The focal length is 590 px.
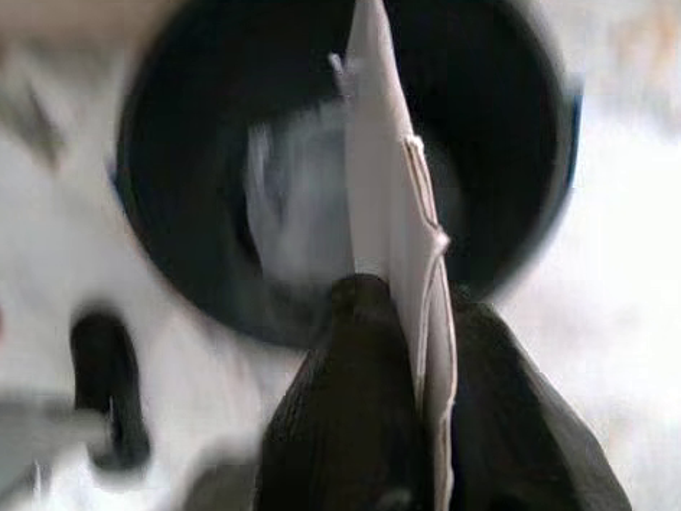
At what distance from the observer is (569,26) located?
0.654m

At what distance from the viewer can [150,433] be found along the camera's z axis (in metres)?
0.657

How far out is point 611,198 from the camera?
640 millimetres

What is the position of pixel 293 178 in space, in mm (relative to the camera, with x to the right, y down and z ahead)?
(-52, -82, 625)

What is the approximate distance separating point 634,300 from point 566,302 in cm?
7.0

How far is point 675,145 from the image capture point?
0.641 m

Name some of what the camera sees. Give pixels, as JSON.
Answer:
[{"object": "flat white wrapper", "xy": [393, 199]}]

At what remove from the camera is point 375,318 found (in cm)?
7.3

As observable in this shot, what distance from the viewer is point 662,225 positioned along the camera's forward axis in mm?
635

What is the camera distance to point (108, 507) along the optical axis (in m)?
0.656

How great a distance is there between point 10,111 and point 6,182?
0.091 m

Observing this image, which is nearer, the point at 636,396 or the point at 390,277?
the point at 390,277

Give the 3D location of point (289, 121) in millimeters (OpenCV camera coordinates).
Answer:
(-55, -138, 602)

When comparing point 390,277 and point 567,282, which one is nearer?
point 390,277

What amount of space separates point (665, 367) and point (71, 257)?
67.4 cm

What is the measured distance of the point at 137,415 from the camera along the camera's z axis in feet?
2.096
